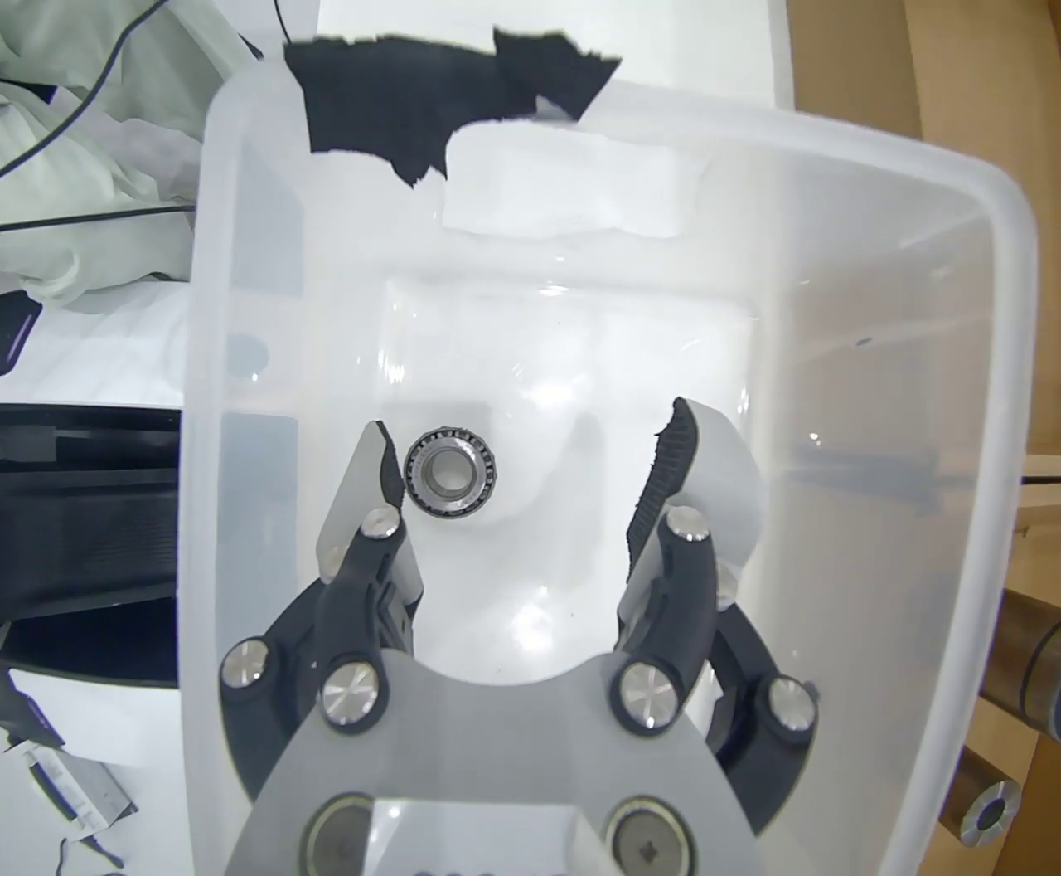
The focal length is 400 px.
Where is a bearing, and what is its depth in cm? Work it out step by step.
Position in the image: (452, 471)
Endpoints: (450, 428), (450, 518)
Size in pixels = 518 - 428 = 90 px
True size: about 3.9 cm
Depth = focal length * true size / size in pixels = 400 * 3.9 / 90 = 17.3 cm
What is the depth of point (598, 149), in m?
0.10
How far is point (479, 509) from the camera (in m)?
0.18
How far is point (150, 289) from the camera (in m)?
0.42
